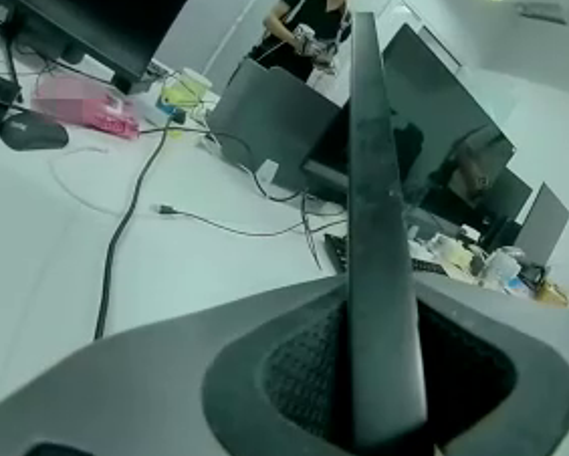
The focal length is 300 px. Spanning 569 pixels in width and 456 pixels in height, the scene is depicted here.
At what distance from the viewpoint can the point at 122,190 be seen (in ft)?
1.376

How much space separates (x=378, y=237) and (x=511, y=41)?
4353mm

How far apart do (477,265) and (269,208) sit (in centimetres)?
85.4

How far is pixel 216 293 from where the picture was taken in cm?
38.2

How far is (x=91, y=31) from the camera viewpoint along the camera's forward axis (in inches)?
15.45

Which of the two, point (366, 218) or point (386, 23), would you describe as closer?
point (366, 218)

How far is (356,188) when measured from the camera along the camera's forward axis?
0.334 ft

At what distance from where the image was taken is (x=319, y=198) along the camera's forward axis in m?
0.809

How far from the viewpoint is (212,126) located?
0.709 m

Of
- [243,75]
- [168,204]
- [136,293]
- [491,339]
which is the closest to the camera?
[491,339]

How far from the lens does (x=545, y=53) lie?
2232mm

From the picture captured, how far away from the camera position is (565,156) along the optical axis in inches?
81.42

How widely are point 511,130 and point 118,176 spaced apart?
11.465 ft

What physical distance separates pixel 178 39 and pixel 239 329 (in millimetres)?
2910

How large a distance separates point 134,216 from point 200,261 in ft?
0.330

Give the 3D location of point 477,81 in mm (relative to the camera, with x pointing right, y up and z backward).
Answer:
(2360, 1725, -2938)

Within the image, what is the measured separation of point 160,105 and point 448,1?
3532 mm

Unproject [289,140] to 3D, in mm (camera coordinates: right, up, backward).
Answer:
(7, 198, -687)

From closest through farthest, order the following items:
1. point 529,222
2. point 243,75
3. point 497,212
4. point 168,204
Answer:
1. point 168,204
2. point 243,75
3. point 529,222
4. point 497,212

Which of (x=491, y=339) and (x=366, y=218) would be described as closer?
(x=491, y=339)

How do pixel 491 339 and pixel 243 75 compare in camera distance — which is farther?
pixel 243 75

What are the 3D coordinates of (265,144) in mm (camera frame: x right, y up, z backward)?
(-48, 185, -682)

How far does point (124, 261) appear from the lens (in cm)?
33.9
